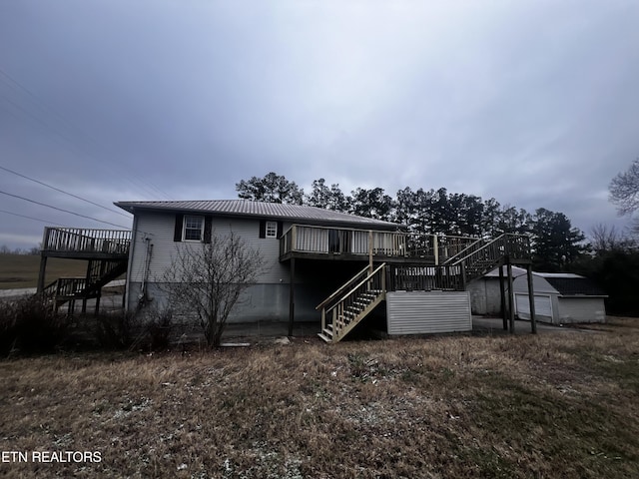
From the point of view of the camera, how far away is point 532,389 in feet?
14.4

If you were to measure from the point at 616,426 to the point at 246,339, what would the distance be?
26.7ft

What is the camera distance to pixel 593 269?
21.5m

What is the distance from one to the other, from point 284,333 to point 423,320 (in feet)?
15.9

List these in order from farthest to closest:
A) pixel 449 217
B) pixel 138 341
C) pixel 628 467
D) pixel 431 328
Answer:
pixel 449 217
pixel 431 328
pixel 138 341
pixel 628 467

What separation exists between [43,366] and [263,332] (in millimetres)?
5852

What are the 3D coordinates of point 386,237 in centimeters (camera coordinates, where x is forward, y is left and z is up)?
(1169, -280, 10)

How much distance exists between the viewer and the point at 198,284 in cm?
802

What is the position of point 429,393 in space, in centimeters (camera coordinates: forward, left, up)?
(431, -169, -236)

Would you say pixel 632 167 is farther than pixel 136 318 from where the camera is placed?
Yes

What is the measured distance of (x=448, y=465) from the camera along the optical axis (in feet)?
9.03

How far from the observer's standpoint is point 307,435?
3260mm

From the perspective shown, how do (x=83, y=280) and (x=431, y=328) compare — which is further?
(x=83, y=280)

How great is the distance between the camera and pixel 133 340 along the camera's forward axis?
7.44m

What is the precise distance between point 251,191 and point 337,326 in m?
24.6

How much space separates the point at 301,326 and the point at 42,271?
35.2ft

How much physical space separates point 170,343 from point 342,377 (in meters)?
5.42

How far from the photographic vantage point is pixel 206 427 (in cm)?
341

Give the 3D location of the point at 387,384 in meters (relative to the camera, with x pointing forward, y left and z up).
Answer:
(4.71, -1.14, -2.43)

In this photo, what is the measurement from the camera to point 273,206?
53.6ft

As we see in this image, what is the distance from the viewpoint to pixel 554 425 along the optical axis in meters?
3.43

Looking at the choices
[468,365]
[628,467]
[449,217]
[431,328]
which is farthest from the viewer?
[449,217]

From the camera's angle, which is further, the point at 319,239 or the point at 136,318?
the point at 319,239
